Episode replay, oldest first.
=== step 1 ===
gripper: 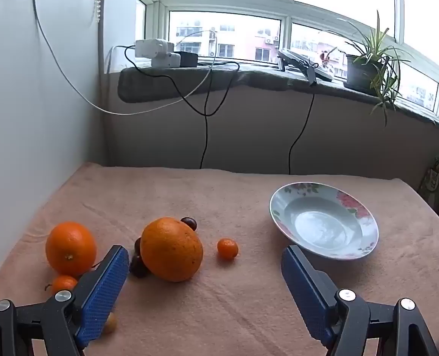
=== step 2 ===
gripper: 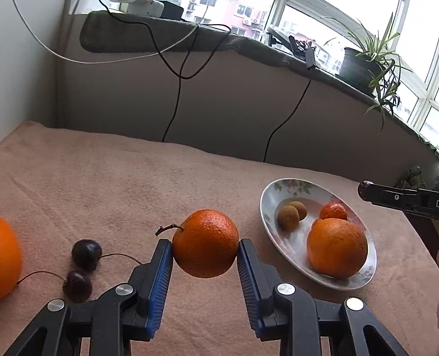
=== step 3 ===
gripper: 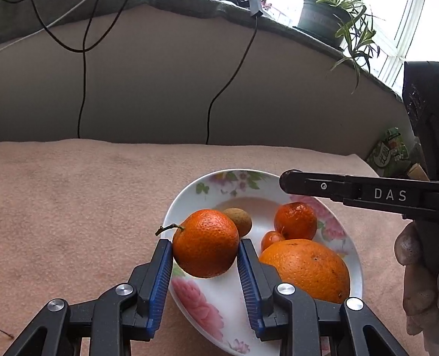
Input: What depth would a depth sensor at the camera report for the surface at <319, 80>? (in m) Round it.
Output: 0.46
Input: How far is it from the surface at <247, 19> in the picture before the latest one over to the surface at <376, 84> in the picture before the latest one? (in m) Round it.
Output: 0.90
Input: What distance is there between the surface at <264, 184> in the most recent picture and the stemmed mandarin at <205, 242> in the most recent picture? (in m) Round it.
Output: 0.14
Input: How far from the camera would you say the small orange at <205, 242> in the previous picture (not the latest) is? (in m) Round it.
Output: 0.10
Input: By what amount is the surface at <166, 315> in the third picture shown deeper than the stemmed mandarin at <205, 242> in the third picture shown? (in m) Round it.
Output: 0.03
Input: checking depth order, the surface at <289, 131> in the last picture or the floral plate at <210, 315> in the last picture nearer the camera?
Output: floral plate at <210, 315> in the last picture
